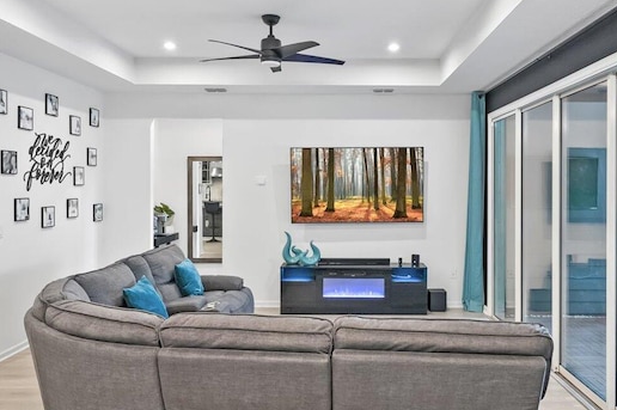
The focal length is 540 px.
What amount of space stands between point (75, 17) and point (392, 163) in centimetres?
371

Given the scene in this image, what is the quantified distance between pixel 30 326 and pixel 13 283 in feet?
7.91

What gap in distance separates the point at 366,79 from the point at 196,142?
13.1ft

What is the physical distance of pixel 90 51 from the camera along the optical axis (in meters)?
5.02

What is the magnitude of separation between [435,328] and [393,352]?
213 mm

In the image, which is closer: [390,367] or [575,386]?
[390,367]

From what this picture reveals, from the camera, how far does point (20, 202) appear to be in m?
4.90

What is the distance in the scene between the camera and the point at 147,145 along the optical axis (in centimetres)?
672

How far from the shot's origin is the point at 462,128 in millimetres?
6537

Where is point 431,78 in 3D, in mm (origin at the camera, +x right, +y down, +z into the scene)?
(1393, -1440, 5982)

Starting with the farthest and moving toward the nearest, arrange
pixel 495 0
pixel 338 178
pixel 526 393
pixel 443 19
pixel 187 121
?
pixel 187 121 → pixel 338 178 → pixel 443 19 → pixel 495 0 → pixel 526 393

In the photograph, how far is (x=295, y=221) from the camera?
6.61 meters

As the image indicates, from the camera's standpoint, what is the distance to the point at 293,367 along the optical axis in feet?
7.59

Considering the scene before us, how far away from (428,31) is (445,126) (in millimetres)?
1883

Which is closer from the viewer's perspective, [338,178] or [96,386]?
[96,386]

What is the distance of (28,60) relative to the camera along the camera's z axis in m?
4.89

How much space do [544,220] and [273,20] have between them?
113 inches

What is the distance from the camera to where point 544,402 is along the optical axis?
3688 millimetres

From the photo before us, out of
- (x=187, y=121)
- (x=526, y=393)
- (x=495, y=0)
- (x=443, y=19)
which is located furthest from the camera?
(x=187, y=121)

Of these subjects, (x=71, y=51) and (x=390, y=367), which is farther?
(x=71, y=51)

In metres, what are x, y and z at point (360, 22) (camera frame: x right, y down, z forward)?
(0.46, -1.60, 4.62)

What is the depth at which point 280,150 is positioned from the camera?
6658 mm

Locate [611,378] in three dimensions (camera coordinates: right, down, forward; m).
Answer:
(1.98, 1.13, 3.45)
